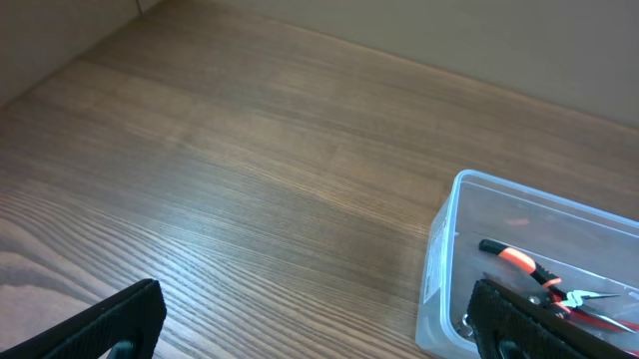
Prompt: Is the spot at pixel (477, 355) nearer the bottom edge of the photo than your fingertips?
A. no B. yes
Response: B

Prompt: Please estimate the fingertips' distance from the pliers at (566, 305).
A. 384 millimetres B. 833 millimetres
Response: A

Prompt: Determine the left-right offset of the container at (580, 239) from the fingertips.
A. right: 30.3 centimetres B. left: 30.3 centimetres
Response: A

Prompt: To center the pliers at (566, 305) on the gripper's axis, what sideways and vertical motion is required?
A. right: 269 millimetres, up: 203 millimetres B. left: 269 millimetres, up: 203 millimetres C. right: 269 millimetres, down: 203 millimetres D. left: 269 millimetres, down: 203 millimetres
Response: C

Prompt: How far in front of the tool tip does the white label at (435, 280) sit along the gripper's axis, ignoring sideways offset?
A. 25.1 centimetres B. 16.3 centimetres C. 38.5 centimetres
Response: B

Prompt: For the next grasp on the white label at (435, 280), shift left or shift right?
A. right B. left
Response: A

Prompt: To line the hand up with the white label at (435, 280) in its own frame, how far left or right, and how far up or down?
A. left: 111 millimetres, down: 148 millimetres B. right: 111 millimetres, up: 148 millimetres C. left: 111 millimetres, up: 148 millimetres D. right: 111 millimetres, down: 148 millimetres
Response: D

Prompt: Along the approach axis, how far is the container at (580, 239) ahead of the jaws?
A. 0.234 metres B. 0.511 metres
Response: A

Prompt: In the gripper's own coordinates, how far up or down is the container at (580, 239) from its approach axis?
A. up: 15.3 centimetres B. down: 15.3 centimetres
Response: B

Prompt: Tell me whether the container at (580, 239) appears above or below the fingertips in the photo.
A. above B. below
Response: A

